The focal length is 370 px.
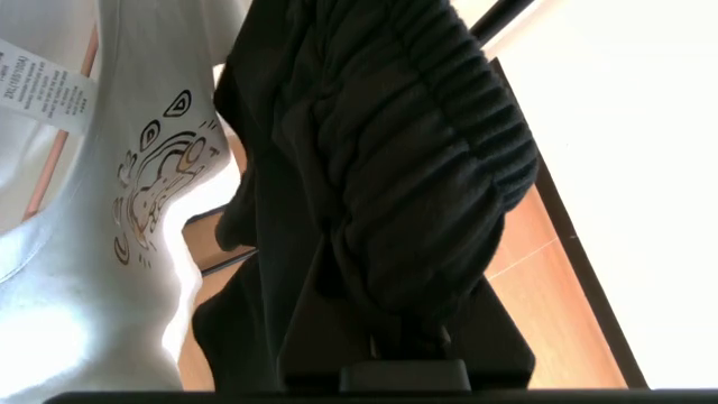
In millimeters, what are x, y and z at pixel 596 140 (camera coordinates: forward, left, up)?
(1274, -836, 218)

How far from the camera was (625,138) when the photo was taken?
118.5 centimetres

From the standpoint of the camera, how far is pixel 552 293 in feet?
4.873

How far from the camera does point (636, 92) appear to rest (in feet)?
3.653

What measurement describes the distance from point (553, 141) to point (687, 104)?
444 mm

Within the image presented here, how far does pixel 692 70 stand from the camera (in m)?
0.977

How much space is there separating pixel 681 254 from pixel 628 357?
0.515m

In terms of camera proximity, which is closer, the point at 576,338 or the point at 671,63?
the point at 671,63

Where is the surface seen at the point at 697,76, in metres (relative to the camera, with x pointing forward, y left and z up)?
(0.975, -0.908, 0.338)

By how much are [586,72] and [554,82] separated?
123 millimetres

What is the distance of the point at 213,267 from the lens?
43.04 inches

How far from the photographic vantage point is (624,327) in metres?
1.421

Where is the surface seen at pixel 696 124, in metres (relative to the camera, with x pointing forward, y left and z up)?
(1.009, -0.938, 0.220)

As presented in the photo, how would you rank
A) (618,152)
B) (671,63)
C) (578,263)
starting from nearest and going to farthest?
1. (671,63)
2. (618,152)
3. (578,263)

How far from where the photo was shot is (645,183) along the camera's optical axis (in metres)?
1.178

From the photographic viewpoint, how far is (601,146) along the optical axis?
1.265m

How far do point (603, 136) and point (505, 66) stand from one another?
49.1 cm

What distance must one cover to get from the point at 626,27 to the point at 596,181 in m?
0.512

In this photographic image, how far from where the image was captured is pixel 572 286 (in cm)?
152.0

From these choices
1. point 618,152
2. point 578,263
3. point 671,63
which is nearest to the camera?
point 671,63

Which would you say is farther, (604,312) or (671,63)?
(604,312)

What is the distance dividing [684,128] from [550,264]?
2.240 feet

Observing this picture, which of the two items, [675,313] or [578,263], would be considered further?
[578,263]
